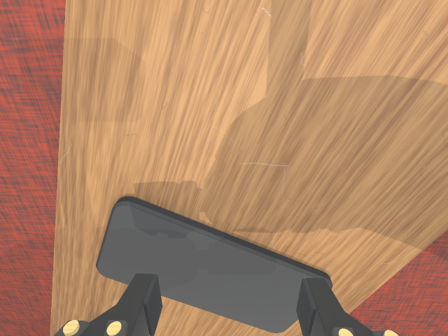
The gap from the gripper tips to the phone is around 5.1 cm.
